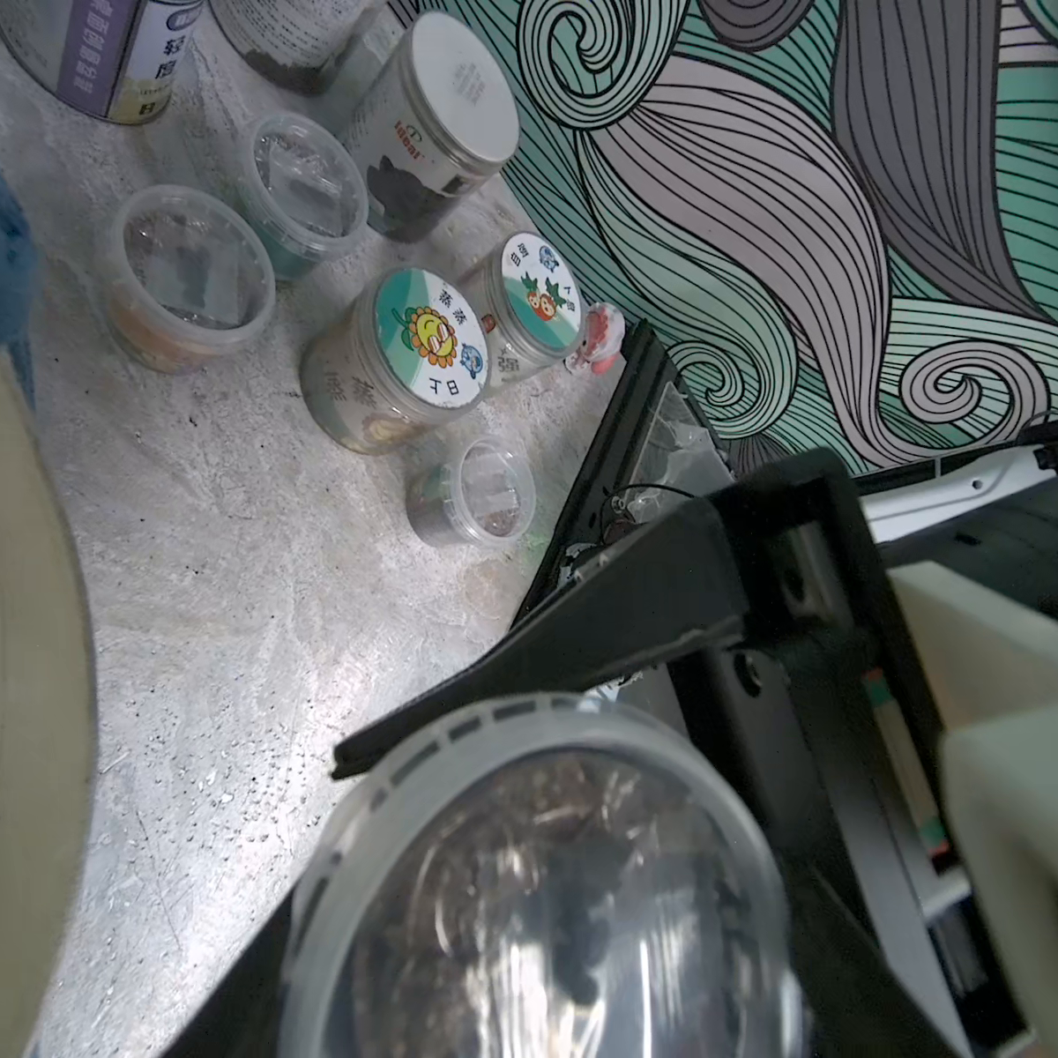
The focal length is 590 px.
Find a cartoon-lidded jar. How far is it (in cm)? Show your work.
Pixel: (396, 368)
Edges: (330, 436), (466, 299)
Apparent span = √((466 - 330)² + (436 - 299)²) = 193 px
Physical span ≈ 11.2 cm
Depth = focal length · physical span / apparent span = 590 · 11.2 / 193 = 34.2 cm
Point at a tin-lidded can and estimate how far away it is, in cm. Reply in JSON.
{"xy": [431, 130], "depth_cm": 34.8}
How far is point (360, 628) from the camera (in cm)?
36.4
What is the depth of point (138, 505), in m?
0.293
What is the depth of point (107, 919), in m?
0.262
